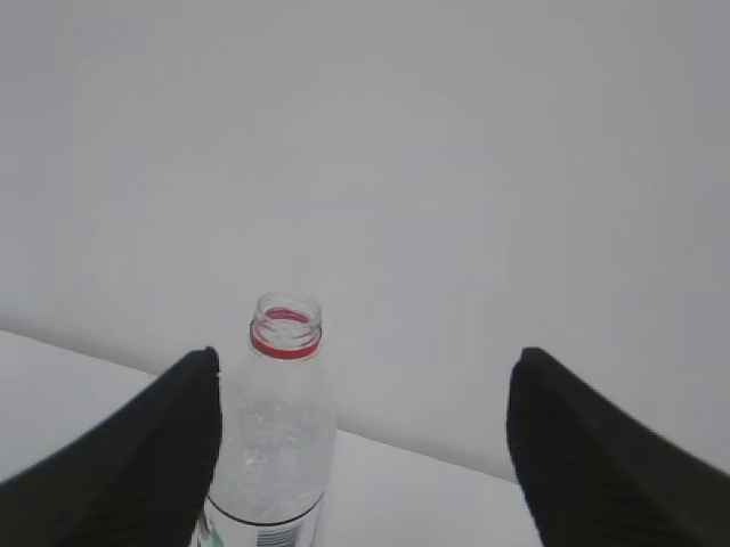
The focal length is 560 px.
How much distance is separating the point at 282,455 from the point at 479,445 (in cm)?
27.9

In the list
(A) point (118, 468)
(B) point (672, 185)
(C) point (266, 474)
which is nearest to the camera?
(A) point (118, 468)

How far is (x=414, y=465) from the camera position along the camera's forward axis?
46.8 cm

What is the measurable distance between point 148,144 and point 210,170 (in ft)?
0.17

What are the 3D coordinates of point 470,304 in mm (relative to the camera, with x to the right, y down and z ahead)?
(80, 40, 432)

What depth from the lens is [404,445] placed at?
1.651 ft

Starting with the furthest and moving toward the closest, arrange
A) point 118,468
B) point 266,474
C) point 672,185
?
point 672,185 > point 266,474 > point 118,468

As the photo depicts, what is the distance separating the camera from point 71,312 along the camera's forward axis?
525 mm

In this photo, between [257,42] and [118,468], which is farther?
[257,42]

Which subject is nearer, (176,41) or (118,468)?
(118,468)

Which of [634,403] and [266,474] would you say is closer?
[266,474]

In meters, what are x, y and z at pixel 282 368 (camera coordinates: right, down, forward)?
(-0.036, 0.049, 0.239)

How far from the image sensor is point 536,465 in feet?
0.33

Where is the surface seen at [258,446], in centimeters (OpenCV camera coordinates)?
(-4.9, 8.7, 25.2)

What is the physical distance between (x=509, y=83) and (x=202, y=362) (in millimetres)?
307

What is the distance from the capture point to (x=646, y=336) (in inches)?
16.16

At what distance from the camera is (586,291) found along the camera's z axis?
0.41m

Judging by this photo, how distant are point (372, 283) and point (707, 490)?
14.78 inches

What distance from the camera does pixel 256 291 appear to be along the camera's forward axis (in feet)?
1.54

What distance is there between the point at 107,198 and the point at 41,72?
0.342 feet

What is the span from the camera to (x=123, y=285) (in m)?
0.50

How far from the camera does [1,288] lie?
1.743 feet

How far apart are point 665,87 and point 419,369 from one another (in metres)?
0.27
